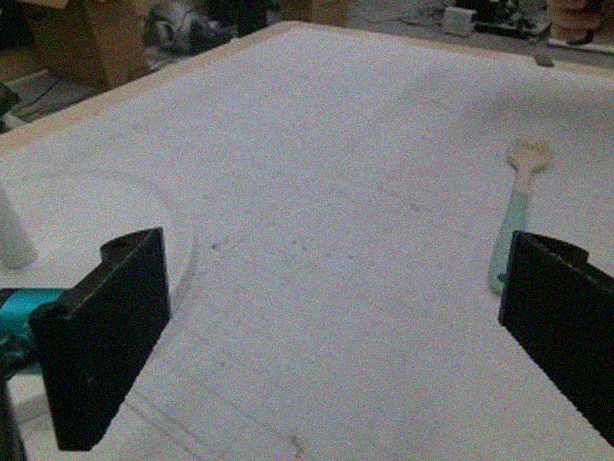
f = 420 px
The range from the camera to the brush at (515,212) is 307 mm.
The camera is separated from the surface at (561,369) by 81 mm.
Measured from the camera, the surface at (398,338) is 223 mm away.
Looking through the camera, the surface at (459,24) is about 2835 mm away.
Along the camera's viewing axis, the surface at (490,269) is 261 mm out.
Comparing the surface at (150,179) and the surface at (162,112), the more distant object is the surface at (162,112).
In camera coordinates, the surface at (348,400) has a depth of 196 mm.
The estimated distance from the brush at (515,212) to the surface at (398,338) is 151 mm.
